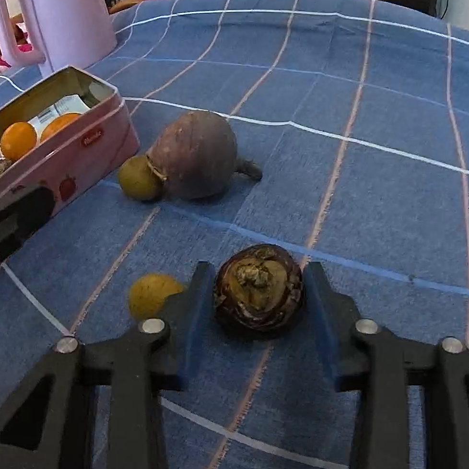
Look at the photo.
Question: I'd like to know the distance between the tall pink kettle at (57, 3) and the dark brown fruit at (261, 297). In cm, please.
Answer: ~43 cm

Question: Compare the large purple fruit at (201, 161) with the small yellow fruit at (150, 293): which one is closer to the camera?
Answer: The nearer one is the small yellow fruit.

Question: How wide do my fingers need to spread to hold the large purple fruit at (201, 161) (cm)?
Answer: Approximately 4 cm.

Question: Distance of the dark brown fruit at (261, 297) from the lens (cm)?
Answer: 10 cm.

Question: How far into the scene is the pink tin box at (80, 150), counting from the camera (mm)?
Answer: The depth is 163 mm.

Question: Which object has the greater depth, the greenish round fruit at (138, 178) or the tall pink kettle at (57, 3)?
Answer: It would be the tall pink kettle.

